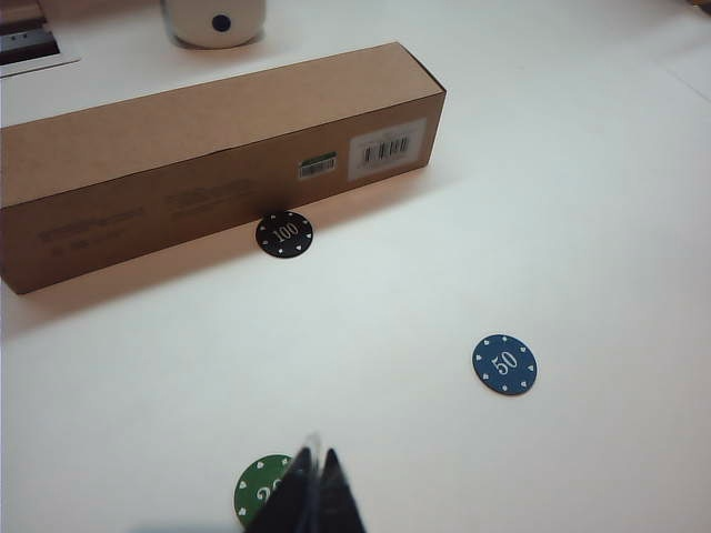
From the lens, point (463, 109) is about 44.3 centimetres away.
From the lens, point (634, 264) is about 36.1 centimetres away.
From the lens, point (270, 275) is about 32.6 centimetres away.
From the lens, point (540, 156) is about 41.8 centimetres away.
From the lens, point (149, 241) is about 31.8 centimetres away.
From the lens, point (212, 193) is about 31.3 centimetres away.
